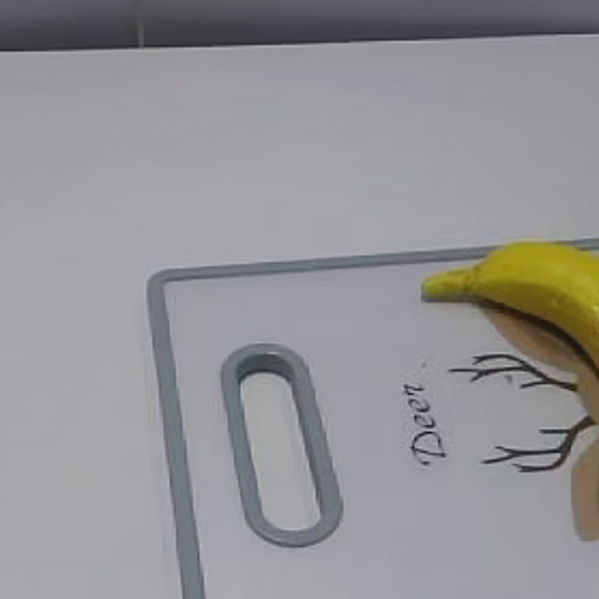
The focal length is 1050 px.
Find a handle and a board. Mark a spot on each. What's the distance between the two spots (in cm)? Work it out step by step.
Handle: at (254, 359), depth ≈ 47.6 cm
Board: at (464, 456), depth ≈ 44.2 cm
Offset in the image plane ≈ 9.9 cm
Depth offset = 47.6 - 44.2 = 3.4 cm
Distance = √(offset in the image plane² + depth offset²) = √(9.9² + 3.4²) = 10.5 cm
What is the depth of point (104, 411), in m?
0.457
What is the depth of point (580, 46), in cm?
67.1
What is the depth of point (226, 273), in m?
0.512
